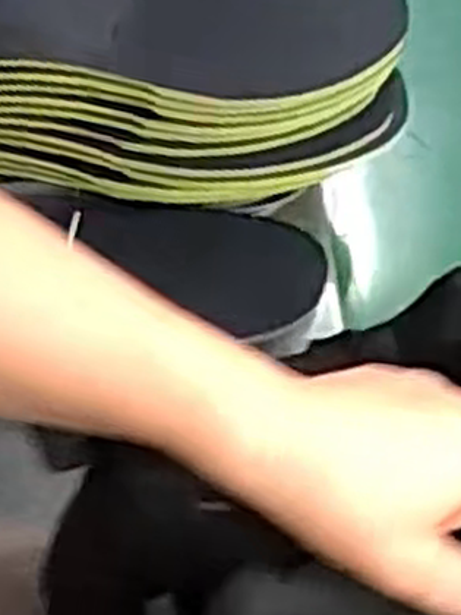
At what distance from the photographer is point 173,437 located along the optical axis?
1.162 feet

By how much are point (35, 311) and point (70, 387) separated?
0.027m

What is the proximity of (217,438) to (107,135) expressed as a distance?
0.722 ft

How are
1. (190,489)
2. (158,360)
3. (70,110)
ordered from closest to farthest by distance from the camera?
(158,360)
(190,489)
(70,110)

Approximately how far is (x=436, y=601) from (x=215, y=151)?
251 mm

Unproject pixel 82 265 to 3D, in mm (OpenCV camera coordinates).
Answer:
(-47, -13, 360)

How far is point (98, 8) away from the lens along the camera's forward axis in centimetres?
50.6

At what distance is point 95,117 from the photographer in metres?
0.519

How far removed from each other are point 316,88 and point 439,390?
0.624 feet

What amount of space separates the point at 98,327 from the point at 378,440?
94 millimetres

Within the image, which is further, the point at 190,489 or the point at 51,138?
the point at 51,138

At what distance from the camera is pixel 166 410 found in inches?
13.79

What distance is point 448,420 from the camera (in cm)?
36.9

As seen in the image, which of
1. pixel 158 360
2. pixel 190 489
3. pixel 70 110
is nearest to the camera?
pixel 158 360

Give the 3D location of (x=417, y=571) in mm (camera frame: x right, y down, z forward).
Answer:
(58, 83, 361)

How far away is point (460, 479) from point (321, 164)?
0.236 metres

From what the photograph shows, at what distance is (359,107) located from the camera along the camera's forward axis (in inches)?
22.05

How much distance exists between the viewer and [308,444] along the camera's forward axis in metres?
0.352

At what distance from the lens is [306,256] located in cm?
58.6

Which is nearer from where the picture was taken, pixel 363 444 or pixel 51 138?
pixel 363 444

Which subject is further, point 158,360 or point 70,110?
point 70,110

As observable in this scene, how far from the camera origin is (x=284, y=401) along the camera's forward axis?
1.168 ft

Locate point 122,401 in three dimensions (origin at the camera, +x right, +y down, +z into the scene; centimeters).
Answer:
(-3.4, 2.9, 35.2)
